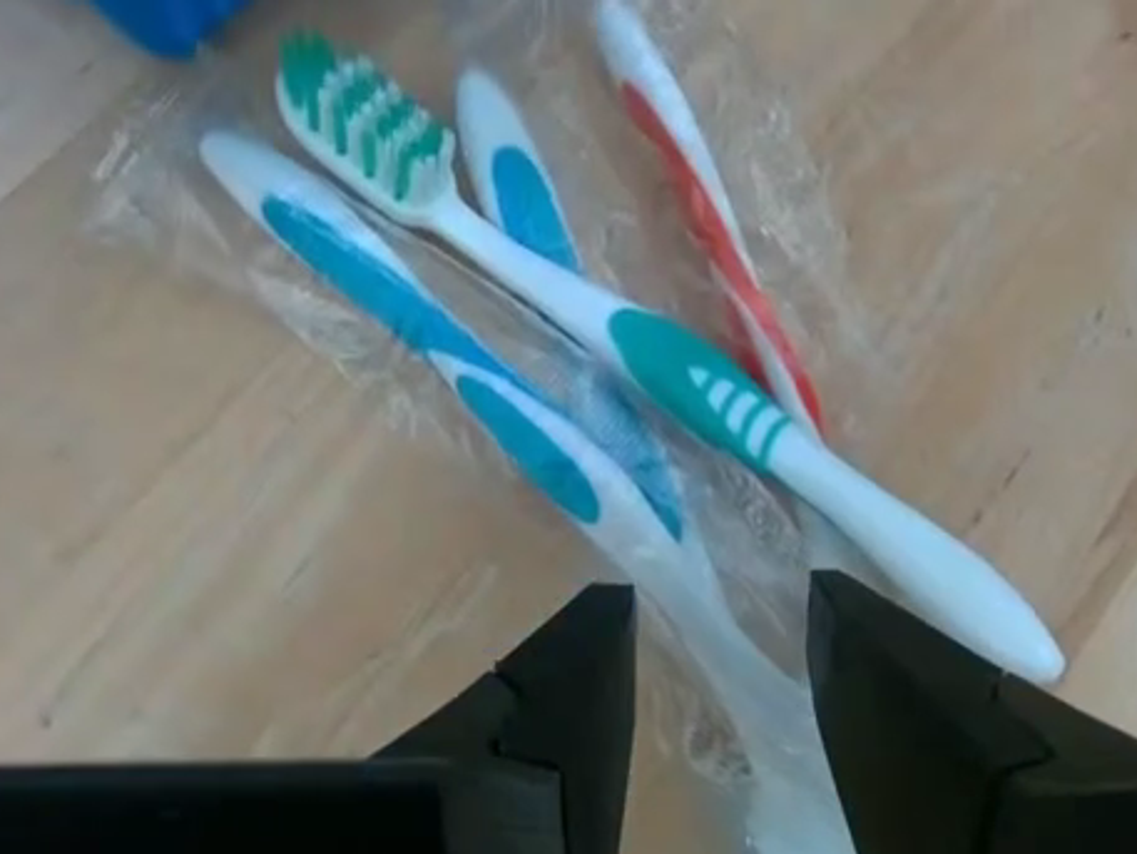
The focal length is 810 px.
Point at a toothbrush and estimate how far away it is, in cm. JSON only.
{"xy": [352, 115], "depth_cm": 12.3}
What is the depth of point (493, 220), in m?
0.13
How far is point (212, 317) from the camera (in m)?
0.13
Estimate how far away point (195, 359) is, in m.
0.13
